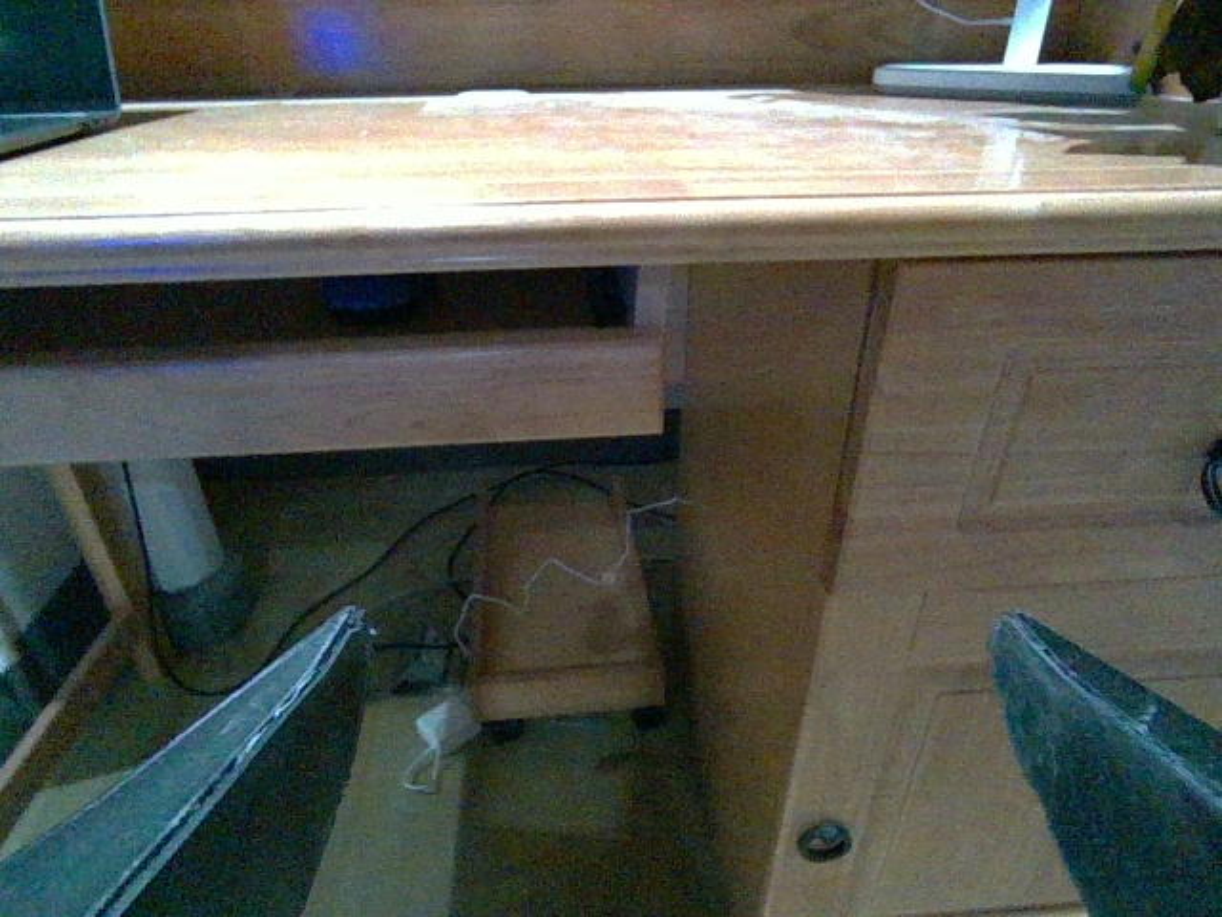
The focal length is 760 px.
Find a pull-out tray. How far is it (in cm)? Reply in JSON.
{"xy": [325, 394], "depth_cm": 33.5}
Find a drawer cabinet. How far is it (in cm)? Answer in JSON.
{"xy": [1012, 574], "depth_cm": 42.5}
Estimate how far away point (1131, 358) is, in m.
0.356
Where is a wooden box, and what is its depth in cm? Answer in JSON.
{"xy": [564, 600], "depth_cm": 110.1}
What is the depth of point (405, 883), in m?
0.843
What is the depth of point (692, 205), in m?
0.302
